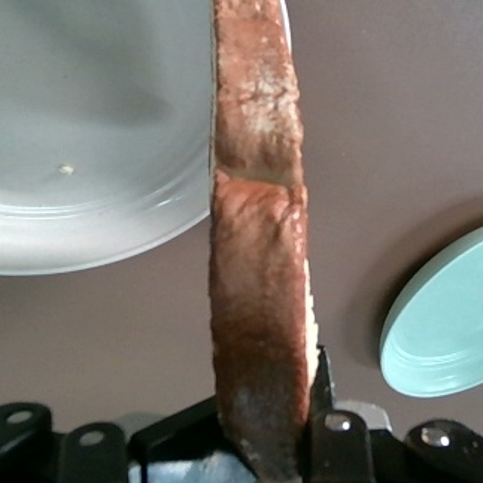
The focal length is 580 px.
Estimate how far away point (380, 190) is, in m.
0.36
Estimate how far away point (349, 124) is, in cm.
32.4
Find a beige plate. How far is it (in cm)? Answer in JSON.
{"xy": [11, 64], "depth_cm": 22.9}
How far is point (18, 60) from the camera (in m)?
0.23
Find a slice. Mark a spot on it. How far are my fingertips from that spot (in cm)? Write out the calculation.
Where the fingertips would meet: pixel (292, 378), depth ≈ 16.4 cm
Slice: pixel (257, 245), depth ≈ 9.3 cm
Forward = object depth - fingertip depth = 9.3 - 16.4 = -7.1 cm
Right of the fingertips ≈ -0.1 cm
Down from the fingertips ≈ -4.9 cm
Straight-line distance = √(forward² + right² + down²) = √((-7.1)² + (-0.1)² + (-4.9)²) = 8.6 cm
